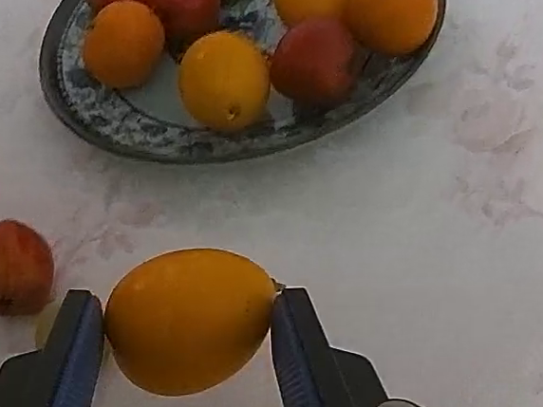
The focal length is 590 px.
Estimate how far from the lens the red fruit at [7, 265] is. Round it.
About 7 in
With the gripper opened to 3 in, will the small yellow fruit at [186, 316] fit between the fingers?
Yep
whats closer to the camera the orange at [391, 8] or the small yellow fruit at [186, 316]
The small yellow fruit
